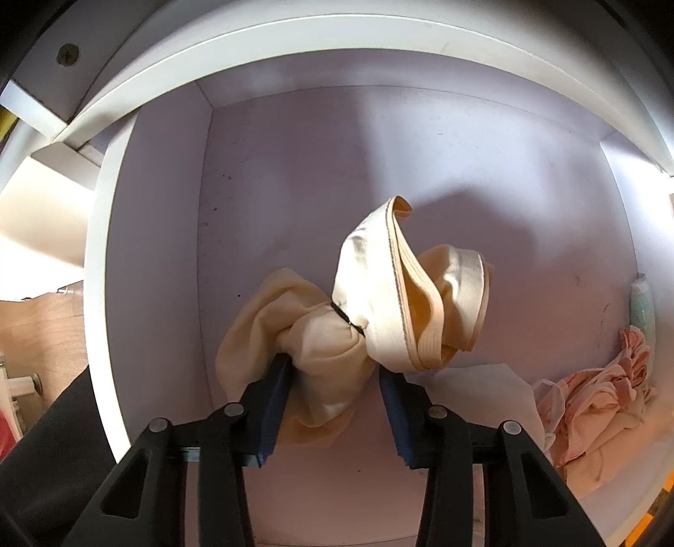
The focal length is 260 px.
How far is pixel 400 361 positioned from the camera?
0.085 meters

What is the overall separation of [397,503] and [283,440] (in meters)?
0.098

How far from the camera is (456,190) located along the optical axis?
145mm

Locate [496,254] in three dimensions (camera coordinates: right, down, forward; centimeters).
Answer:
(10.1, -2.3, 14.0)

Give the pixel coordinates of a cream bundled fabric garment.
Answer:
[371, 303]

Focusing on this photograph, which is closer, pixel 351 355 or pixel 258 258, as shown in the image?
pixel 351 355

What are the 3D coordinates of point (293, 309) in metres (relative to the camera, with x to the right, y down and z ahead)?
(-0.017, 0.008, 0.108)

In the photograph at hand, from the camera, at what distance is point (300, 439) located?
0.103 m

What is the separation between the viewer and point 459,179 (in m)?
0.146

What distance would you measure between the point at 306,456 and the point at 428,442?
0.093 meters

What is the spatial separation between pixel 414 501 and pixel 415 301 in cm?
14.3

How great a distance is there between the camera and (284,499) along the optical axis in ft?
0.409

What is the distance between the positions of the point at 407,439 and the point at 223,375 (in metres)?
0.081

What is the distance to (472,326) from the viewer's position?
82 millimetres

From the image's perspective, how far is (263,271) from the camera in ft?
0.458

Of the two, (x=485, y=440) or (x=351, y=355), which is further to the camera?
(x=351, y=355)

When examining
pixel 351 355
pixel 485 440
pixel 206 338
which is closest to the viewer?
pixel 485 440

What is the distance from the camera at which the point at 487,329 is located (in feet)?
0.442
